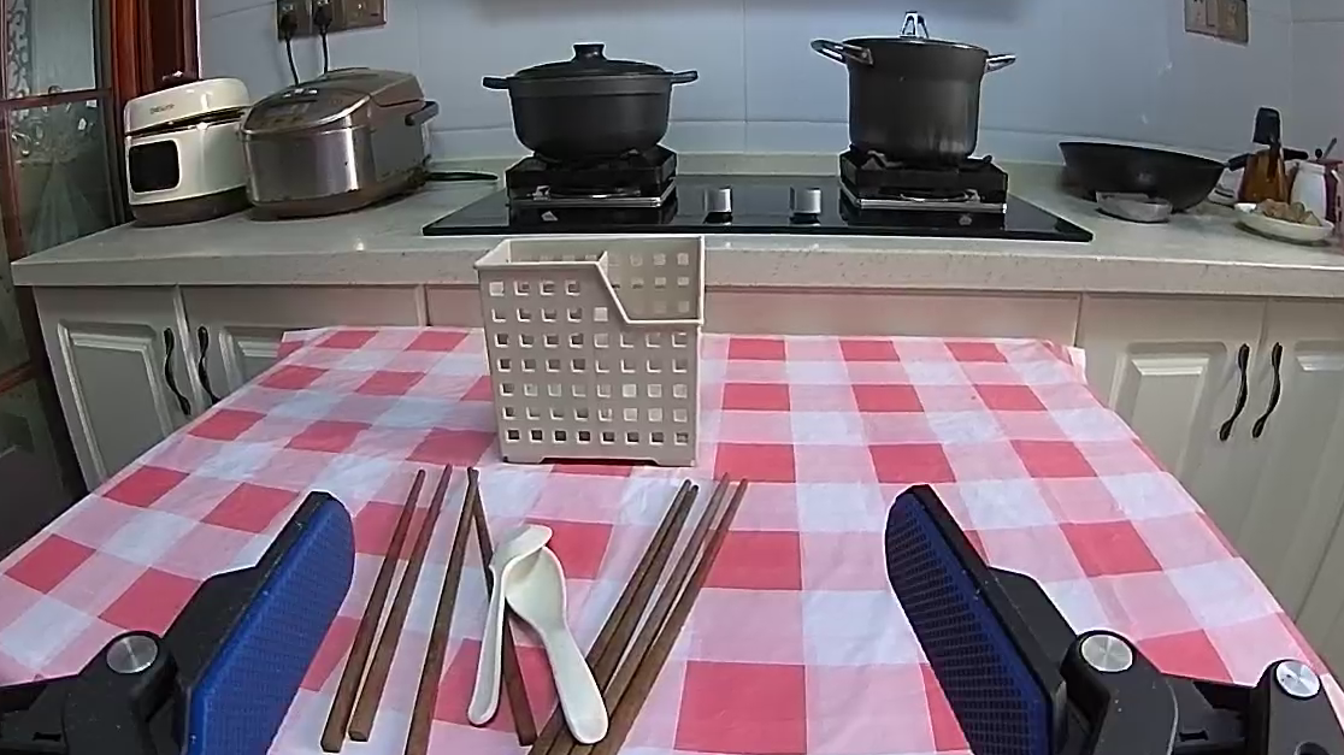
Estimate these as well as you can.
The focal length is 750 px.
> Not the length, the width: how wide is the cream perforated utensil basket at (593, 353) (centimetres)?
Approx. 14.3 centimetres.
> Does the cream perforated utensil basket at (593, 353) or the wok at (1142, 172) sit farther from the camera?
The wok.
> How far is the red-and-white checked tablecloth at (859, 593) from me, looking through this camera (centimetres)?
Approx. 36.3 centimetres.
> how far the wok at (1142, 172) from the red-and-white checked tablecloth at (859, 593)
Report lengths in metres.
Approx. 0.975 metres.
